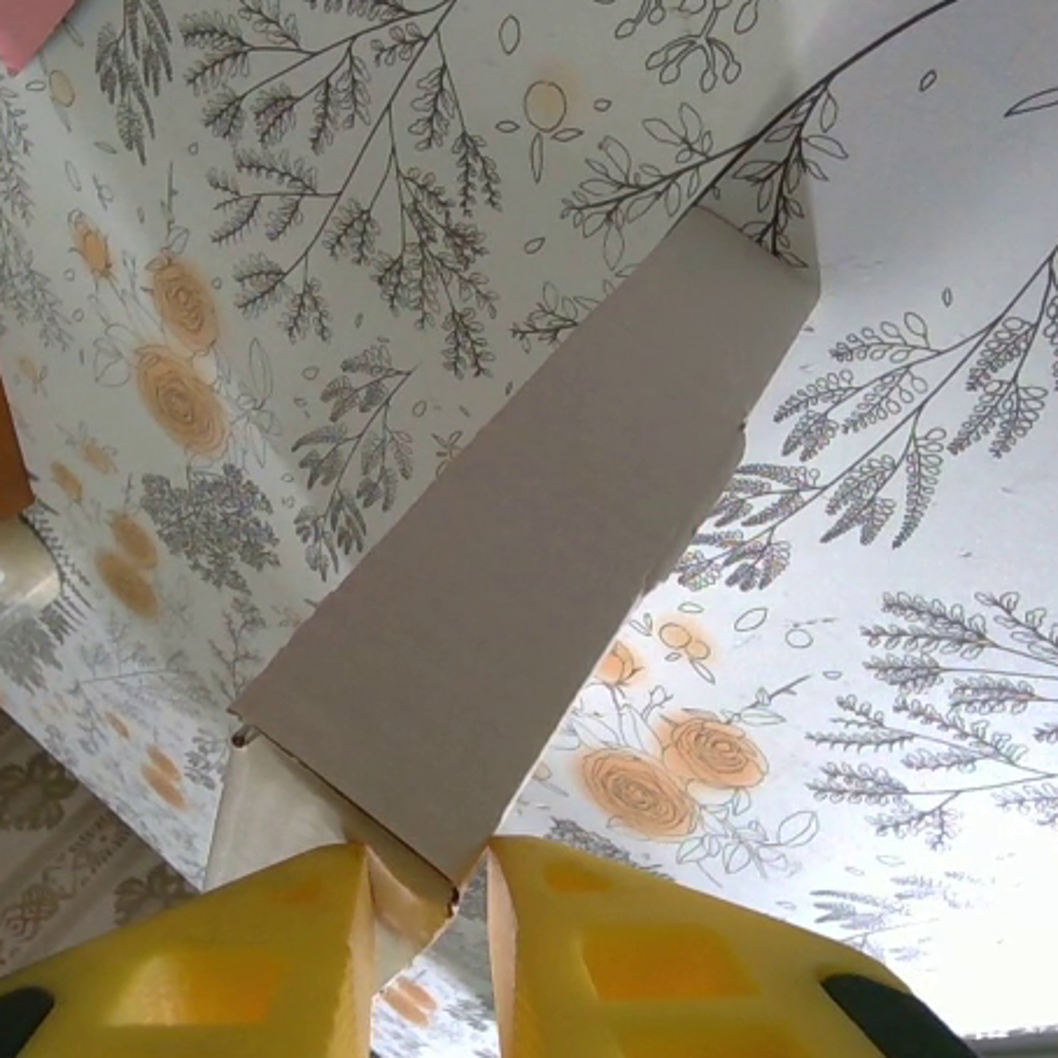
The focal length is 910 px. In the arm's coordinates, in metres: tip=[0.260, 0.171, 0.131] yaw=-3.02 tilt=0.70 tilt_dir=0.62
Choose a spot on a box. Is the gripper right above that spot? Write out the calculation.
Box: at (534, 560)
Going straight down, the gripper lands at: (435, 882)
Gap right in the picture: about -0.011 m (measured parallel to the ground, though from here the point appears right of the landing spot)
Gap up in the picture: about 0.012 m
Picture right, in the arm's axes = (cos(yaw), sin(yaw)) = (cos(-3.02), sin(-3.02)) = (-0.993, -0.121)
Picture up, in the arm's axes = (-sin(yaw), cos(yaw)) = (0.121, -0.993)
Move = gap right * picture right + gap up * picture up = -0.011 * (-0.993, -0.121) + 0.012 * (0.121, -0.993) = (0.012, -0.011) m
Goal = tip + move = (0.260, 0.171) + (0.012, -0.011) = (0.272, 0.160) m
Length of the move = sqrt(0.012^2 + (-0.011)^2) = 0.016 m
Lined up (within 0.02 m)? 0.016 < 0.02, so yes
